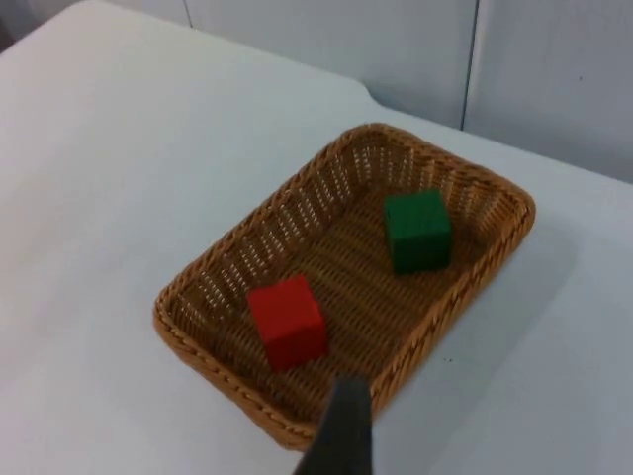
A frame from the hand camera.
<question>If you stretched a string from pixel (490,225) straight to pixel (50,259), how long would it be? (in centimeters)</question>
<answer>41.9 cm</answer>
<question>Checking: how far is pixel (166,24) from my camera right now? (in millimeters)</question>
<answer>841 mm</answer>
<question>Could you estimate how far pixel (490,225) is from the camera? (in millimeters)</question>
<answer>528 mm</answer>
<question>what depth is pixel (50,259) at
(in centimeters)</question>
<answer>59.7 cm</answer>
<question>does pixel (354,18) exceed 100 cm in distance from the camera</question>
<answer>no</answer>
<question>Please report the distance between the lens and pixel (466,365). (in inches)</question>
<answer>19.0 in</answer>
